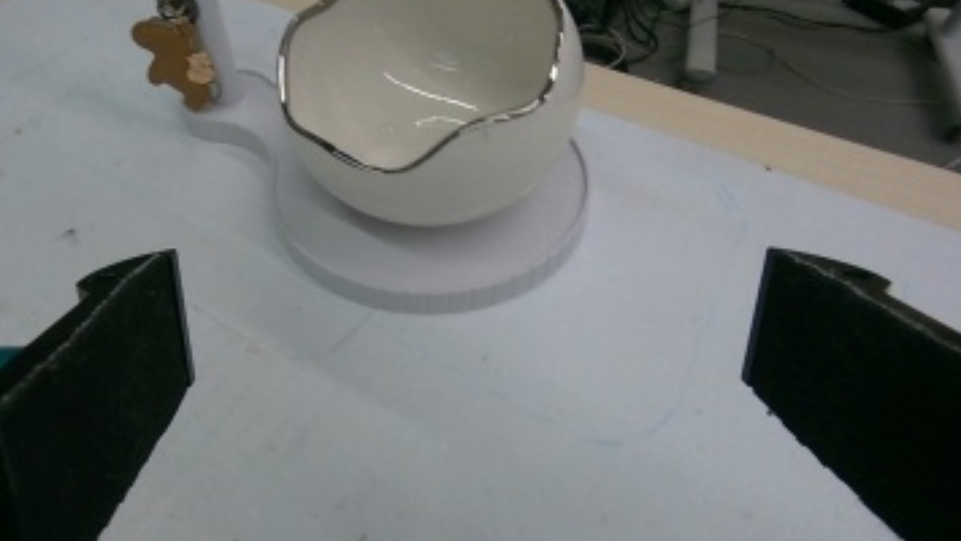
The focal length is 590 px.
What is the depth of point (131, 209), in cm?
32.1
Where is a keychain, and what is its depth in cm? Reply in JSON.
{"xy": [182, 68], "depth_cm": 33.3}
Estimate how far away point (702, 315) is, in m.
0.263
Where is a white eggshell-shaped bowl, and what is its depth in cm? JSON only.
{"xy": [429, 71], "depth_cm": 30.9}
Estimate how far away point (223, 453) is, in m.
0.228
